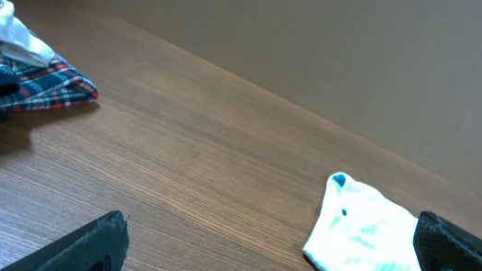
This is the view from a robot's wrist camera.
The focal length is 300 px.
Check whether the plaid garment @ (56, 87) sits less than 10 cm away from the jaw tips. (yes/no)
No
relative position of the cloth @ (359, 244) wrt fingertips in gripper coords
No need to be exact. Tell me briefly.
Should be 10 cm right, 21 cm down and 18 cm forward.
